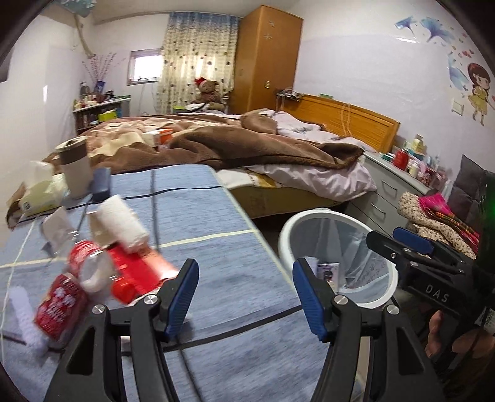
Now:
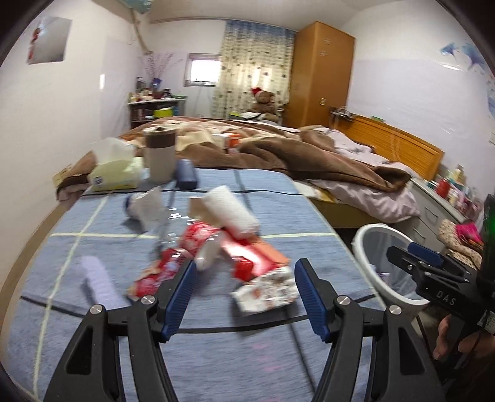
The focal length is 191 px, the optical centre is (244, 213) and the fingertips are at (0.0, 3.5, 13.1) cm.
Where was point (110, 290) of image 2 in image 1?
[28, 317]
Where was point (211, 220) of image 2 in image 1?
[105, 236]
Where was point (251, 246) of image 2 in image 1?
[141, 260]
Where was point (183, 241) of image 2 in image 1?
[69, 265]
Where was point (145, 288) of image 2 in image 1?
[41, 315]
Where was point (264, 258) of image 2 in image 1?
[152, 274]
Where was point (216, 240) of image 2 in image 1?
[104, 259]
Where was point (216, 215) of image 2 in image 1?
[108, 230]
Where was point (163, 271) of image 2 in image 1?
[53, 298]
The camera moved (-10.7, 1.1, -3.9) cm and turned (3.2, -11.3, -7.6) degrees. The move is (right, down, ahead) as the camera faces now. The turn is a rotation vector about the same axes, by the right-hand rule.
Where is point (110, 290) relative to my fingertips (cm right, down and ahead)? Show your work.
In image 1: (28, 317)
Lens distortion: too large to triangulate
Estimated depth ~ 16.3 cm
Right of the camera ~ -15.1 cm
Down from the camera ~ 8.6 cm
Offset = (right, down, depth) - fingertips = (-15.1, 8.6, 16.3) - (0.0, 3.5, 13.1) = (-15.1, 5.1, 3.2) cm
Between the fingers? no
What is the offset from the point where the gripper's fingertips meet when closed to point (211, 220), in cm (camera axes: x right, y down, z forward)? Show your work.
In image 1: (105, 236)
Lens distortion: too large to triangulate
Estimated depth ~ 30.3 cm
Right of the camera ~ -5.4 cm
Down from the camera ~ 1.1 cm
Offset = (right, down, depth) - fingertips = (-5.4, 1.1, 30.3) - (0.0, 3.5, 13.1) = (-5.4, -2.4, 17.2) cm
Between the fingers? no
